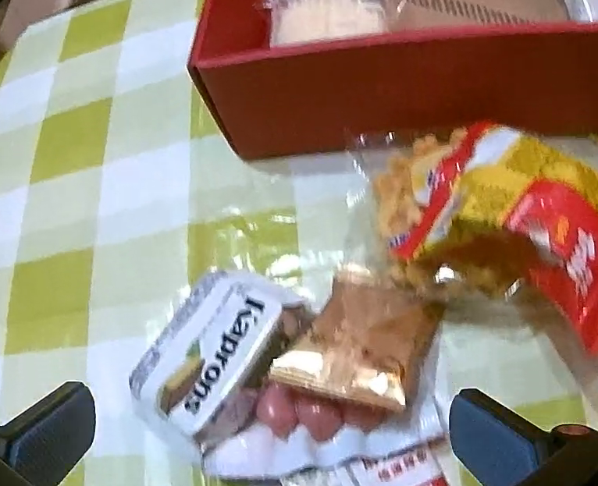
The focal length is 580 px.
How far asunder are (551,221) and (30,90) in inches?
14.06

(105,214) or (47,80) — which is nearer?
(105,214)

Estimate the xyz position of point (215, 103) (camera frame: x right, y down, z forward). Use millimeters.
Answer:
(-38, -64, 260)

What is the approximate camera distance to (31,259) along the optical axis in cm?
30.2

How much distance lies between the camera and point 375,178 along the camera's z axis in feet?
0.84

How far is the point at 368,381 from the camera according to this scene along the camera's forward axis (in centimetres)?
20.0

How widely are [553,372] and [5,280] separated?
0.931 feet

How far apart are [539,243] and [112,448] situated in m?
0.20

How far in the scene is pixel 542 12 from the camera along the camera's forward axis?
11.99 inches

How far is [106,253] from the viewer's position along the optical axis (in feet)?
0.96

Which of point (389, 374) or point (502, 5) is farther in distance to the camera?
point (502, 5)

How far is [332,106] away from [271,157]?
5.0 centimetres

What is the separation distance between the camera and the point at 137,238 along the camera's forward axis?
0.29 meters

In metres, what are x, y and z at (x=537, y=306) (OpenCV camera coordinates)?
(0.100, 0.026, 0.230)

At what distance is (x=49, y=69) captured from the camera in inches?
15.17

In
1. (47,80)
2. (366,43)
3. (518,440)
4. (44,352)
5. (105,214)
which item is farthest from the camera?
(47,80)

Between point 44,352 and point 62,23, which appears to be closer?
point 44,352

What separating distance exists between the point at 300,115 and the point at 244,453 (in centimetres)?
15.0

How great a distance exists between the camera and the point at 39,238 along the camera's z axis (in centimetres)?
30.8

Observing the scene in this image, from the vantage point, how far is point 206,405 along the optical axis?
20.6 cm

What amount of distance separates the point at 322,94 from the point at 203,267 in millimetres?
97

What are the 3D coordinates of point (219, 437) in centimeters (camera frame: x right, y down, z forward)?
(-2.9, 7.2, 20.8)

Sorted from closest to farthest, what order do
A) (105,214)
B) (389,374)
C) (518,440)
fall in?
1. (518,440)
2. (389,374)
3. (105,214)
